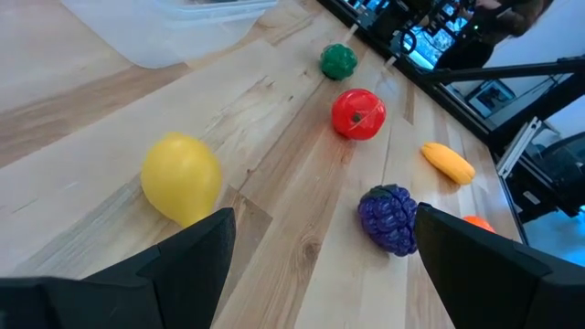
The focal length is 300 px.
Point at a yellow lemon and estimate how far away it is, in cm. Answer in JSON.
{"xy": [181, 168], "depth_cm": 15.4}
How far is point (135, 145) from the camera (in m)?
0.19
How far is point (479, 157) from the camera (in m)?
0.60
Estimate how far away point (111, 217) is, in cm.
15.9
